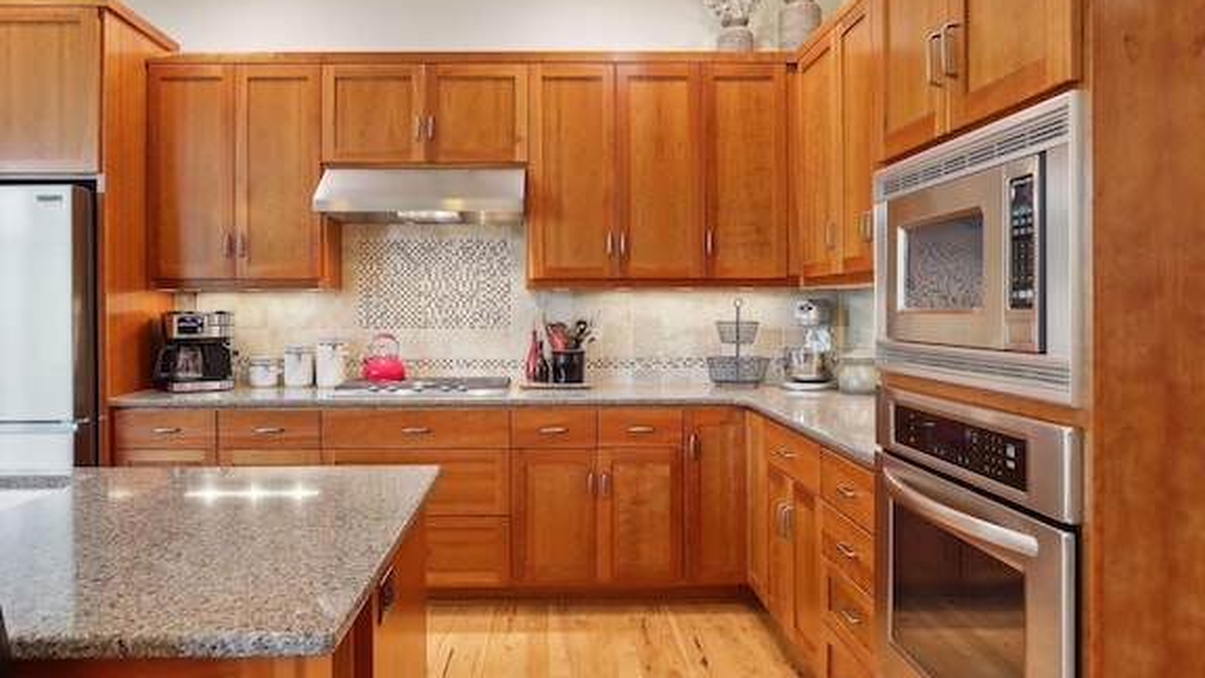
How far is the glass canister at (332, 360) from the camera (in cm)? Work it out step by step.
Edge pixels: (330, 337), (330, 388)
Real size ≈ 24.1 cm
Size in pixels = 388 − 337 = 51 px
Focal length ≈ 790 px
Distance = focal length × real size ÷ size in pixels = 790 × 24.1 ÷ 51 = 373.3 cm
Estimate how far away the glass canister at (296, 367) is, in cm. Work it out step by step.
Edge pixels: (298, 346), (298, 388)
Real size ≈ 20.2 cm
Size in pixels = 388 − 346 = 42 px
Distance = focal length × real size ÷ size in pixels = 790 × 20.2 ÷ 42 = 380.0 cm
